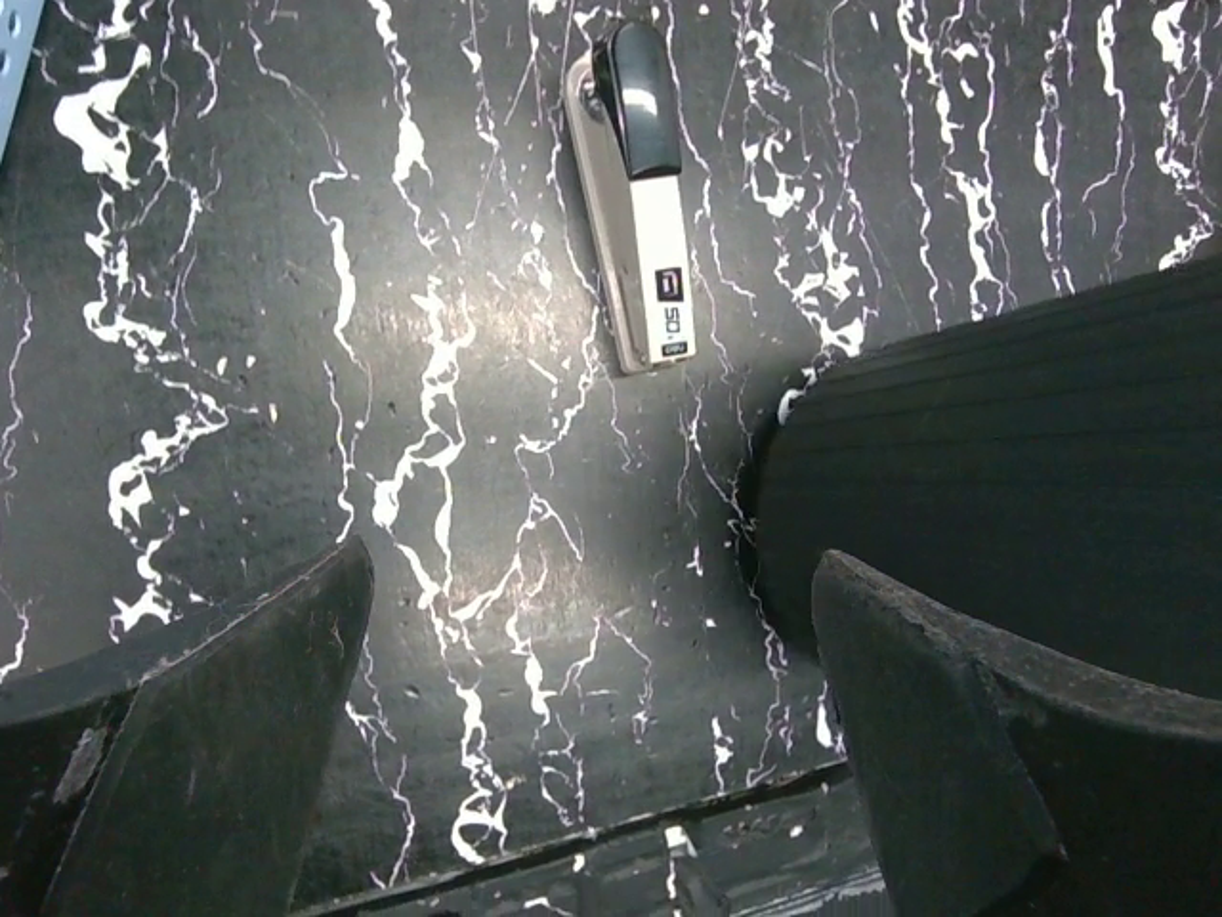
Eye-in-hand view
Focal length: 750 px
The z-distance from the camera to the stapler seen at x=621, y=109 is 31.2 centimeters.
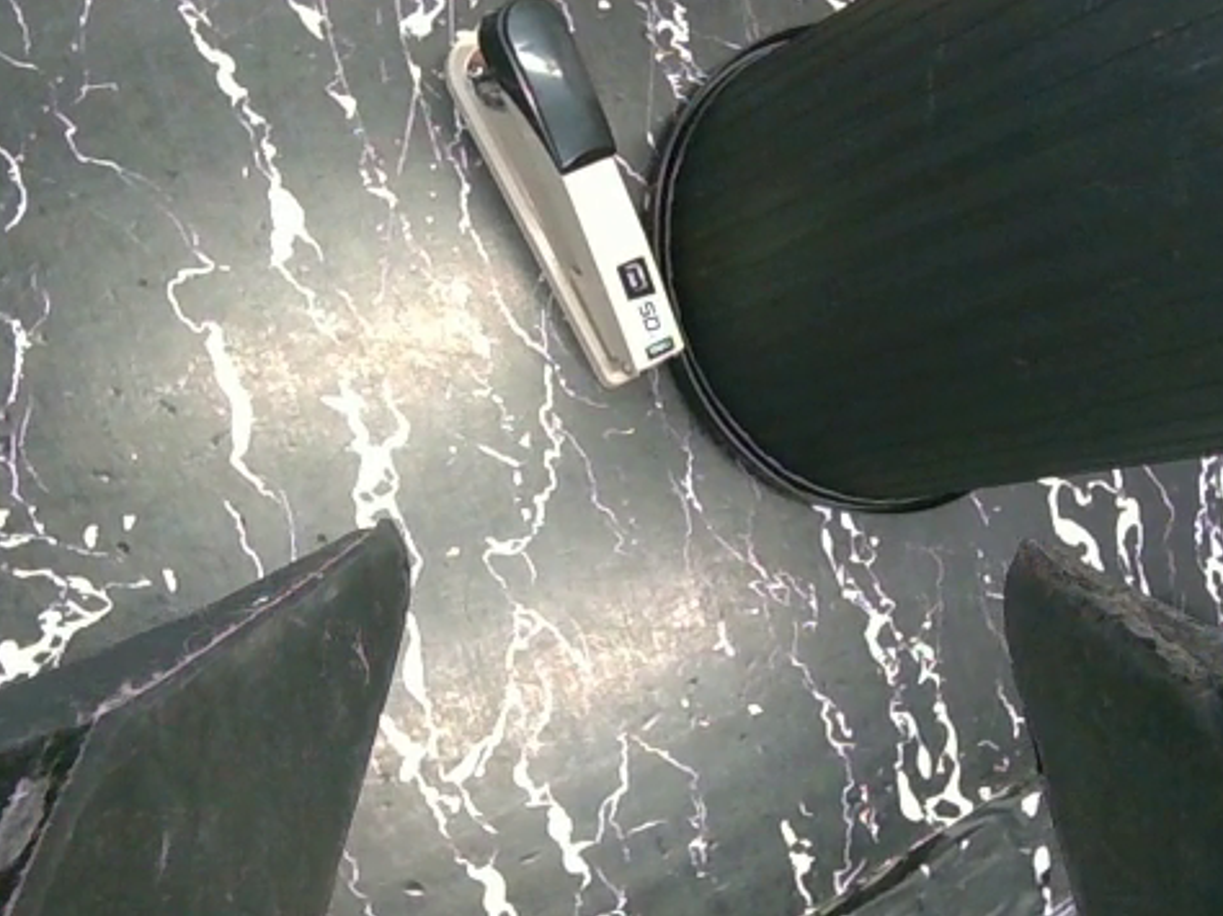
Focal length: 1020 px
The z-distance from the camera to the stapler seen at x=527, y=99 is 36.4 centimeters.
